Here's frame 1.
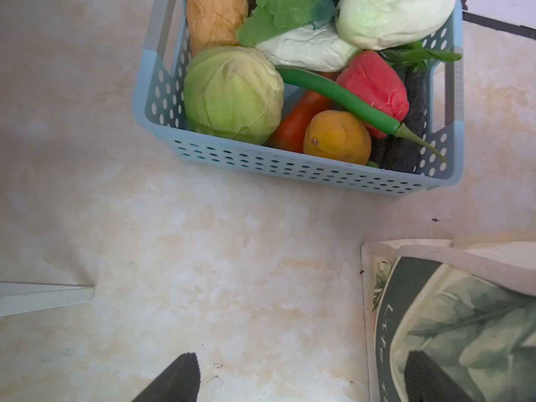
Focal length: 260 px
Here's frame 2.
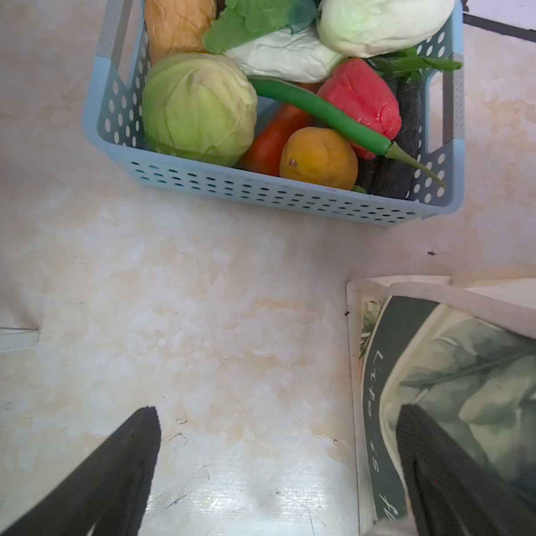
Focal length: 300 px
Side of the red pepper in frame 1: right.
